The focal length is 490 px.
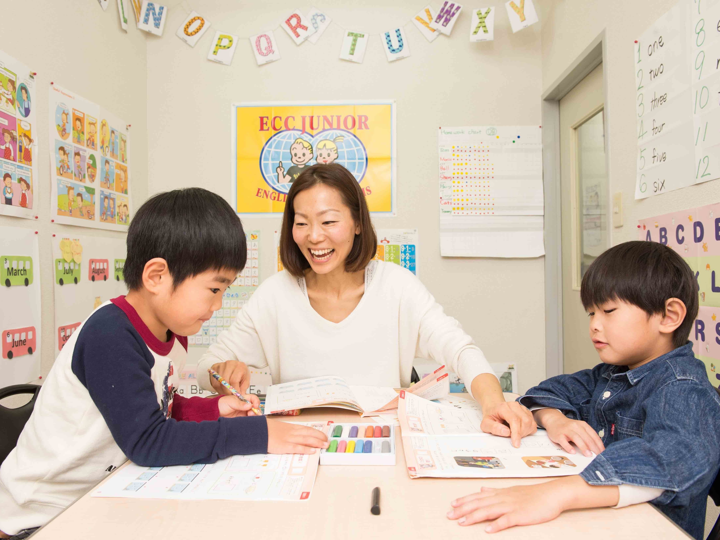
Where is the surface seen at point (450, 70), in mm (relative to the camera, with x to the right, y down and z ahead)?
(431, -955, 2342)

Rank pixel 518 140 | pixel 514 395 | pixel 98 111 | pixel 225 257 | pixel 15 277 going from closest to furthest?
pixel 225 257, pixel 514 395, pixel 15 277, pixel 98 111, pixel 518 140

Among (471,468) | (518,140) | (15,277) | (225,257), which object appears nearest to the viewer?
(471,468)

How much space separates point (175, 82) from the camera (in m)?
2.40

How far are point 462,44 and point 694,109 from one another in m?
1.38

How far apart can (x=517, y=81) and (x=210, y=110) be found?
4.90 ft

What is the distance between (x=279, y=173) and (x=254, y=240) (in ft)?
1.16

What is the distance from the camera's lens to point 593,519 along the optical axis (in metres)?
0.57

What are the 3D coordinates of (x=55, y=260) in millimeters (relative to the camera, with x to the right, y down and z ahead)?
(-1017, -33, 1632)

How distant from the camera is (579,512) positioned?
58 cm

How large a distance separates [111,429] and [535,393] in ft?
2.42

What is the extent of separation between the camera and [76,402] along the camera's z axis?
2.41ft

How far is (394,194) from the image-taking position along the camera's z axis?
7.79 feet

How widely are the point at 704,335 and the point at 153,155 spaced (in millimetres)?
2343

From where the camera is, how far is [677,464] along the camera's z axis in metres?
0.61

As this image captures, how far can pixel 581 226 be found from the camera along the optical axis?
82.7 inches

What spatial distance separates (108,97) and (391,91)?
4.11 ft

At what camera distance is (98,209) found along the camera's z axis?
192 centimetres

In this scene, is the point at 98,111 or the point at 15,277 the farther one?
the point at 98,111

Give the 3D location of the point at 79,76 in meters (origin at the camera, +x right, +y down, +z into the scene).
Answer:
(-1.04, -0.72, 1.82)

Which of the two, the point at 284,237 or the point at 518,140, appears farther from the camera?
the point at 518,140

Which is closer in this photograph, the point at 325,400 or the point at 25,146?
the point at 325,400

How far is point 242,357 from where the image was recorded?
1.39 metres
